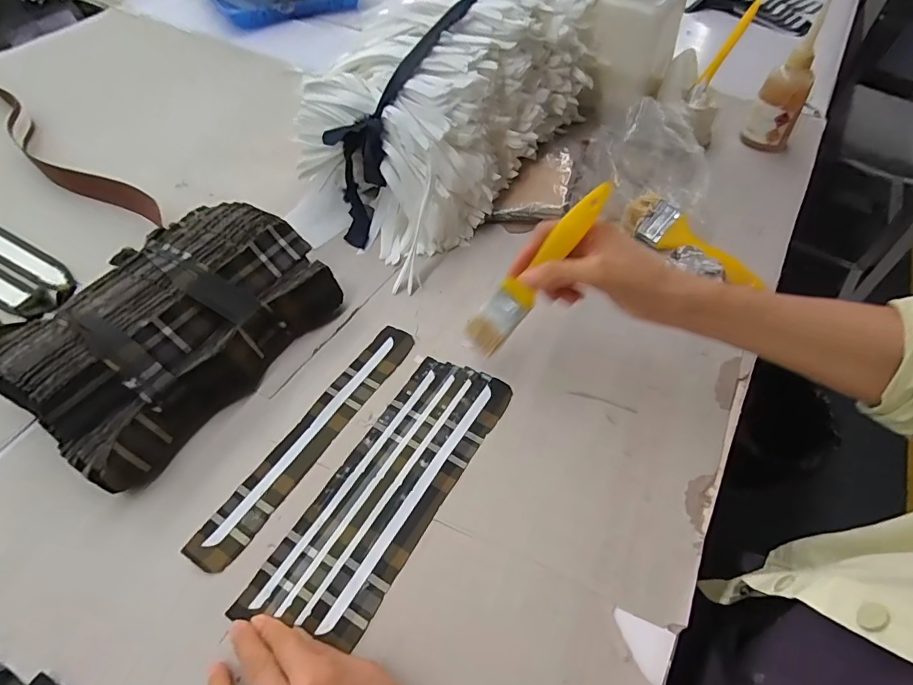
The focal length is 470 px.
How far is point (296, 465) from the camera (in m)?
0.423
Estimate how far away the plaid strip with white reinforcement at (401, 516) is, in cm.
39.0
